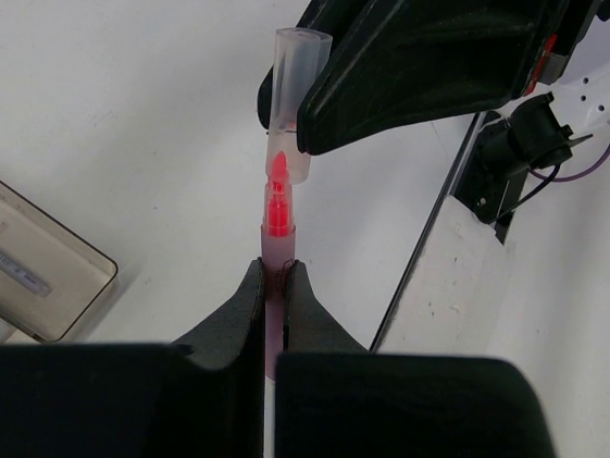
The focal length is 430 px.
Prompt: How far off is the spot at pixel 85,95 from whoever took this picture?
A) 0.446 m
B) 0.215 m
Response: A

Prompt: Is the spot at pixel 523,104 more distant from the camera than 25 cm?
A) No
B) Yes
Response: B

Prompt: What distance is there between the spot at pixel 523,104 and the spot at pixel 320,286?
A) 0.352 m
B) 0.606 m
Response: A

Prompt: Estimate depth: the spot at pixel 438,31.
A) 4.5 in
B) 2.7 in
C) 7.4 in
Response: A

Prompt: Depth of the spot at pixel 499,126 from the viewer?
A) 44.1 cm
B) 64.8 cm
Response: B

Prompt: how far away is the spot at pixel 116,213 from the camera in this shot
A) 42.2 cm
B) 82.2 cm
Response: A

